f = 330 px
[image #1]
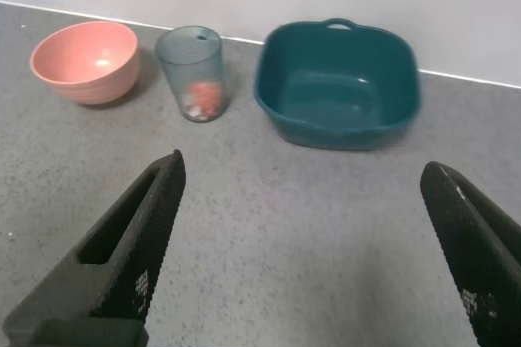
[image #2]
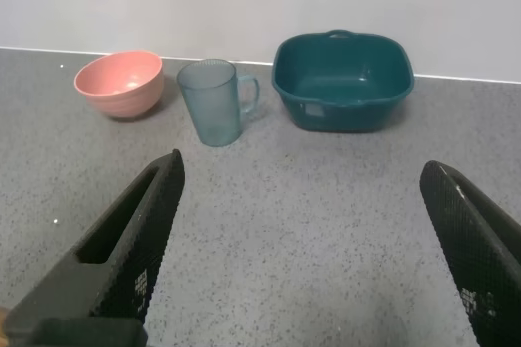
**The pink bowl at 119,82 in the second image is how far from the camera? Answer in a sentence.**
Measured from the camera, the pink bowl at 119,82 in the second image is 599 mm away.

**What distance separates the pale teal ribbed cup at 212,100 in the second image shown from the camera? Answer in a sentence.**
The depth of the pale teal ribbed cup at 212,100 in the second image shown is 447 mm.

